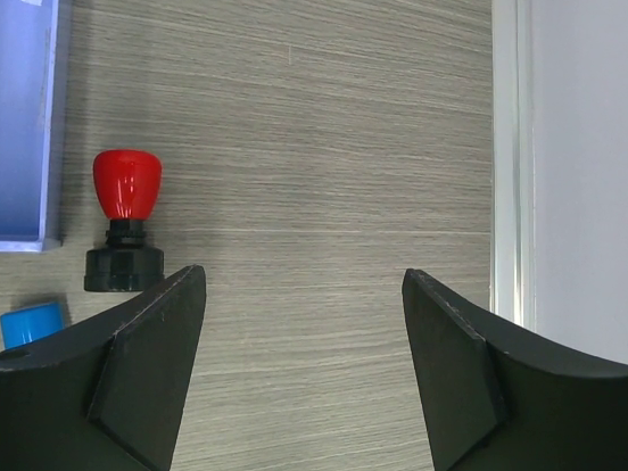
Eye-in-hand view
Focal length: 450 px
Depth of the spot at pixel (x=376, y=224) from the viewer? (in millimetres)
324 millimetres

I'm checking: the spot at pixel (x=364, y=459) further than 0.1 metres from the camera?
Yep

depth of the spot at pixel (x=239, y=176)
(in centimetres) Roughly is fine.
29 centimetres

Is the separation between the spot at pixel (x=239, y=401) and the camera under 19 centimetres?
Nope

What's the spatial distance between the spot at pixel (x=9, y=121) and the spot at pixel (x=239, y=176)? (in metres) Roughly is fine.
0.13 metres

